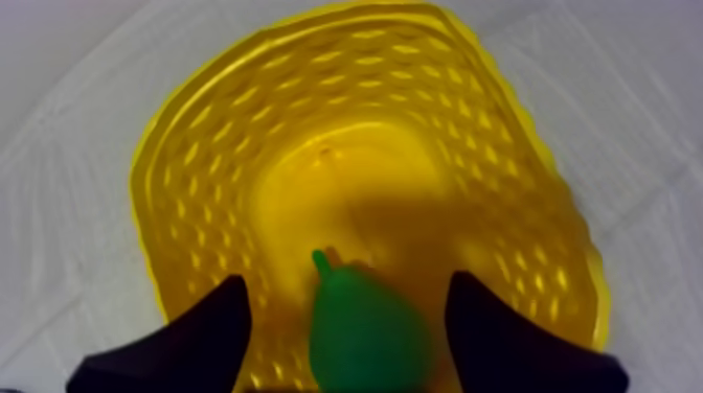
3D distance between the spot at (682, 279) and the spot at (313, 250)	27 cm
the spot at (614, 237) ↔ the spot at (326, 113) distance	22 cm
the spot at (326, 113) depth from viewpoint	27 cm
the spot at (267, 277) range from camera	25 cm
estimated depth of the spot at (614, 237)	24 cm
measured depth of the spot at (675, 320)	22 cm
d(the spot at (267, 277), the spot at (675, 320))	29 cm
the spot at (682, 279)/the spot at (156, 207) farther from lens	the spot at (682, 279)
